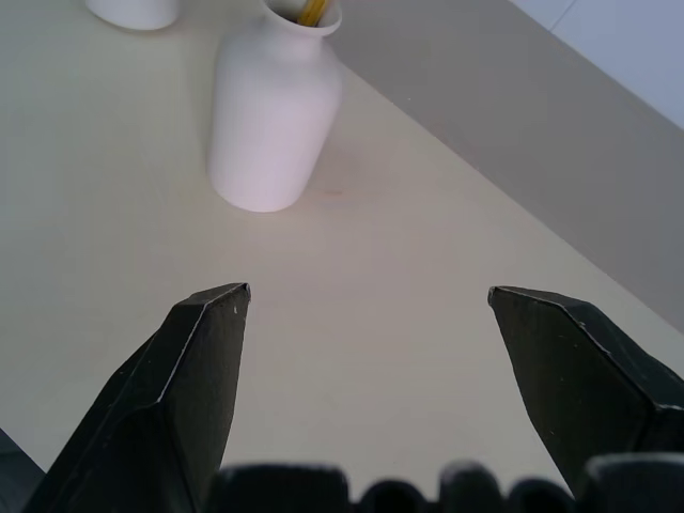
The actual distance between the rounded vase located at [273, 107] and the spot at [299, 30] is close to 4.4 centimeters.
The rounded vase located at [273, 107] lies at roughly 23.7 centimeters from the camera.
The spot at [265, 43] has a depth from the camera of 22.1 centimeters.
Measured point to point, the spot at [580, 425] and the spot at [535, 376] are 1.4 centimeters apart.
